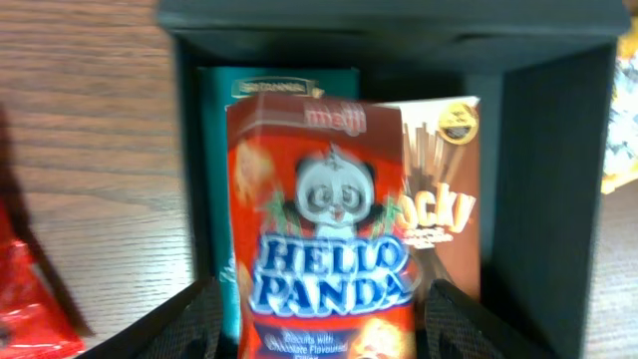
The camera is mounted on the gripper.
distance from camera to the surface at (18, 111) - 7in
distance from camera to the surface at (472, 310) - 3in
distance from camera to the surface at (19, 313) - 7in
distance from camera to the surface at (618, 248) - 10in
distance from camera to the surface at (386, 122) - 5in
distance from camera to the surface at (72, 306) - 8in
